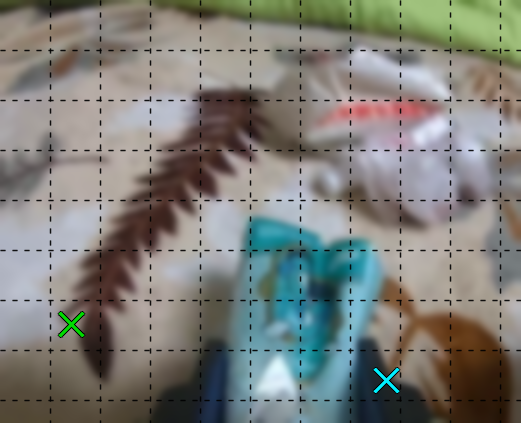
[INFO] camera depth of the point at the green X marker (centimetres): 16.1
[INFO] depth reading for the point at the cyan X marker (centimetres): 9.4
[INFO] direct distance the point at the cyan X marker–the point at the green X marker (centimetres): 13.0
